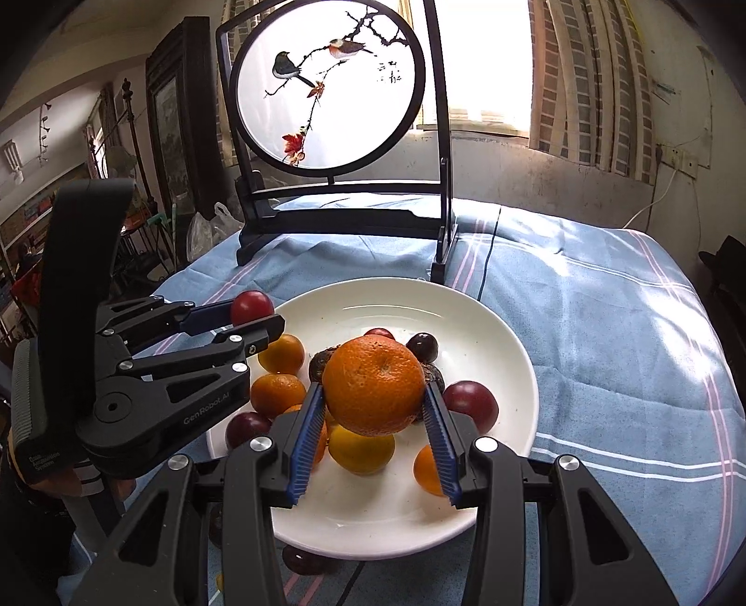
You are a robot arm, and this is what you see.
Operator: If a scanner bar swept this photo starting at its right side, which would it pass over sooner, the red tomato at <252, 306> or the small orange fruit at <374, 379>?
Robot: the small orange fruit
Operator: For someone facing the lens head-on, which arm, right or left, would have to reach across their body to touch the red tomato at <252, 306>?
Robot: left
Operator: If someone denied that the red tomato at <252, 306> is farther from the camera than the small orange fruit at <374, 379>, would they be wrong or right?
Robot: wrong
Operator: Under the convention that brightness falls off with distance from the lens in a depth image, which object shows up more dimly, the red tomato at <252, 306> or the small orange fruit at <374, 379>?
Robot: the red tomato
